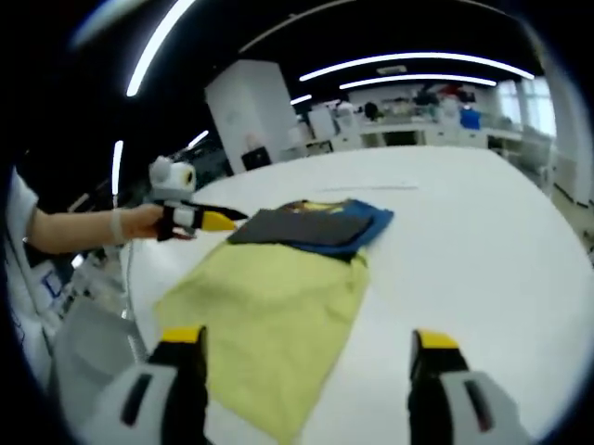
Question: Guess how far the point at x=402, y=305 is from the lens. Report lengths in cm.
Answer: 18.5

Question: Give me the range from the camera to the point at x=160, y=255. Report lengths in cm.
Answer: 53.7

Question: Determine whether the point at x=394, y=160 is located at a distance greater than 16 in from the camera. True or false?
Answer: true

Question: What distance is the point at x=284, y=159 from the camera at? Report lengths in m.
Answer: 2.972

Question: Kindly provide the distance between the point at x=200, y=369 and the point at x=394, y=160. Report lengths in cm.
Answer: 78.3

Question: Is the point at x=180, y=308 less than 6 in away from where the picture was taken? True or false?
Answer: false

